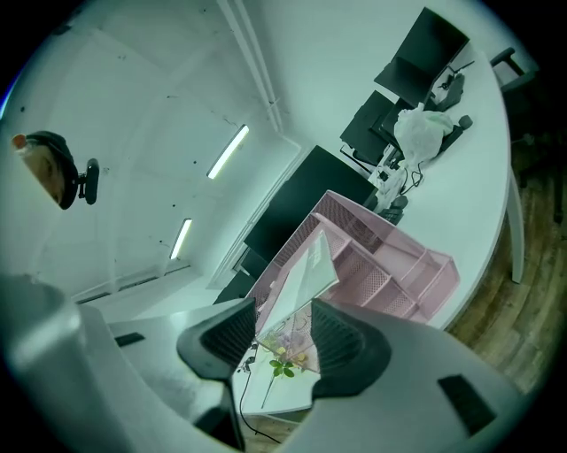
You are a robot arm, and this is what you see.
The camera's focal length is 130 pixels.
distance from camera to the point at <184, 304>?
2.63 meters

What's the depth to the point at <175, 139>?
1.55 meters

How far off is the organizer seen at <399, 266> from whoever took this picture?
0.29 meters

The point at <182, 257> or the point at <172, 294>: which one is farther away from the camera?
The point at <182, 257>

